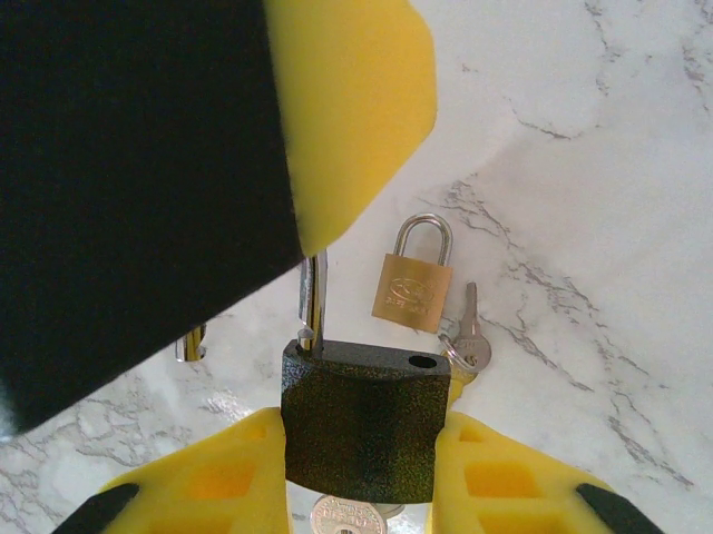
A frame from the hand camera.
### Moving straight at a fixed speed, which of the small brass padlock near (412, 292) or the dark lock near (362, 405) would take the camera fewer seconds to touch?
the dark lock

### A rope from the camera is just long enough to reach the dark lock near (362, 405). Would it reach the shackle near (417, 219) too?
no

